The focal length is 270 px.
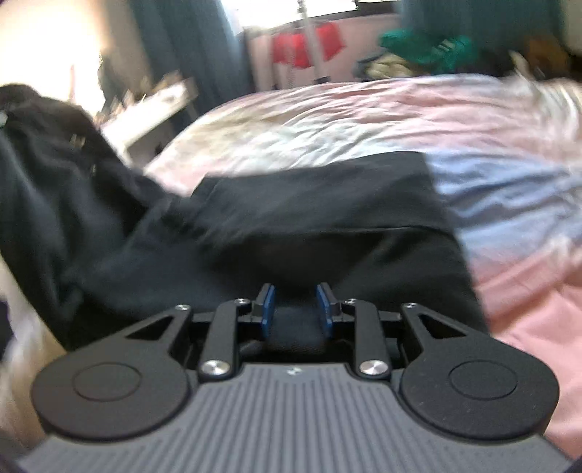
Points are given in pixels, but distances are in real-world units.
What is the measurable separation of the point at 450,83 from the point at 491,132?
256mm

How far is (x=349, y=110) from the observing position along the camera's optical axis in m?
0.531

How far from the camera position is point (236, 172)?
0.442 meters

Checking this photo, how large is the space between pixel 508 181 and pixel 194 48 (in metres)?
2.127

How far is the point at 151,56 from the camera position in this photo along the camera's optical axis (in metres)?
1.664

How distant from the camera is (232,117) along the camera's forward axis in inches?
25.06

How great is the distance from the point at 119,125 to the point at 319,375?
63.60 inches

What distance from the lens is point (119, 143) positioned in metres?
1.210

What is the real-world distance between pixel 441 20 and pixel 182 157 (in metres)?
1.645

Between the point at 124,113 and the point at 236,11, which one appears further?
the point at 236,11

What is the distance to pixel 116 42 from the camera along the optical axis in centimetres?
136.5

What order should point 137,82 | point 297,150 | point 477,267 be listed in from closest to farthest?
point 477,267
point 297,150
point 137,82

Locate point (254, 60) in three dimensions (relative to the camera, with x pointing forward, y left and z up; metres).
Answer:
(1.017, 0.188, 0.728)

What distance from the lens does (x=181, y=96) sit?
1.623 meters

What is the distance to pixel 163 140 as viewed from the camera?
6.518 ft

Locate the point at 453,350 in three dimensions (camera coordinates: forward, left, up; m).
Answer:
(0.058, -0.041, -0.032)

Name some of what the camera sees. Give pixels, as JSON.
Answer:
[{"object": "black garment", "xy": [327, 203]}]

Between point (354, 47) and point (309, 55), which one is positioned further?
point (354, 47)
